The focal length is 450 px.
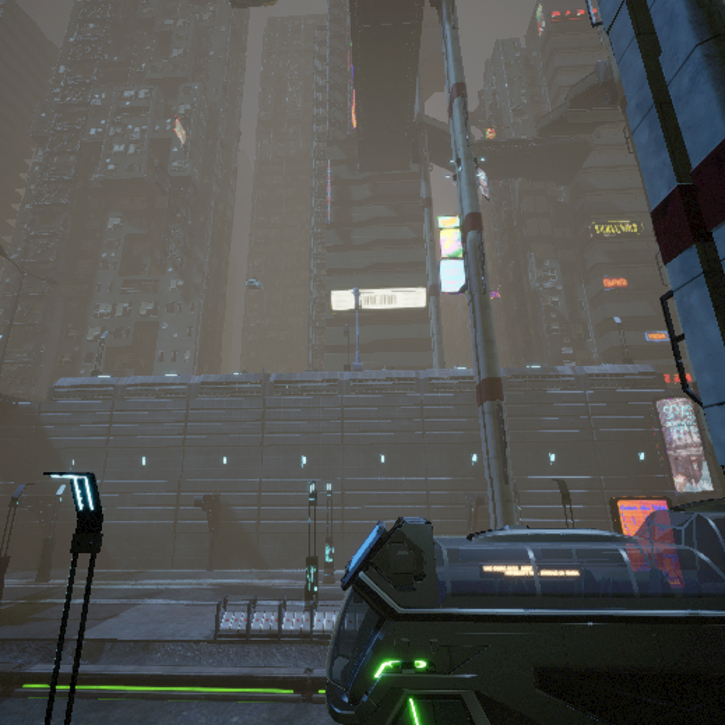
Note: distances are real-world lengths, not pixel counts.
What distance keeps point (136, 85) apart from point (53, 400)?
5070 cm

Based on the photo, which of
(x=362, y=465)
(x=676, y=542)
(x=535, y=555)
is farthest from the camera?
(x=362, y=465)

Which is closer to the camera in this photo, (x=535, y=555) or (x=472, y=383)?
(x=535, y=555)

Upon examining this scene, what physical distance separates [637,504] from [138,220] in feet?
197

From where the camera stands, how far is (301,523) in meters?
32.1

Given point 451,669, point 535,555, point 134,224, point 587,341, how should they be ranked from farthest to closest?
point 134,224
point 587,341
point 535,555
point 451,669

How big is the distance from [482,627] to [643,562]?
29024mm

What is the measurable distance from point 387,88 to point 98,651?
45.7 meters

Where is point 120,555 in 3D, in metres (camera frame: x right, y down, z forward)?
(-17.21, 13.58, 32.02)

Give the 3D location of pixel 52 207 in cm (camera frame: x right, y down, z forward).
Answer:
(-3919, -1964, 5382)

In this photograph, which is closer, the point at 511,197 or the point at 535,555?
the point at 535,555

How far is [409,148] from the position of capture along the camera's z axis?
4908 cm

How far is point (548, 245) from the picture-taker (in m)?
49.4

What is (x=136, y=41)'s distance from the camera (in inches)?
2480

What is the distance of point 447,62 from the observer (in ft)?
92.0

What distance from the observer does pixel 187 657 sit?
16.9 m

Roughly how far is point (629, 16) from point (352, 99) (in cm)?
5082

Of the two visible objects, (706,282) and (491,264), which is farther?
(491,264)

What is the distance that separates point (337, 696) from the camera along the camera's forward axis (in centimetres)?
892

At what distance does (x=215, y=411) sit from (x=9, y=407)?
53.1 ft

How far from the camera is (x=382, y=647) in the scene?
858cm

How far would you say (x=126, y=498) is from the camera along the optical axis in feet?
108

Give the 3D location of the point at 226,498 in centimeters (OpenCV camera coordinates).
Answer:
(-985, 968, 3262)
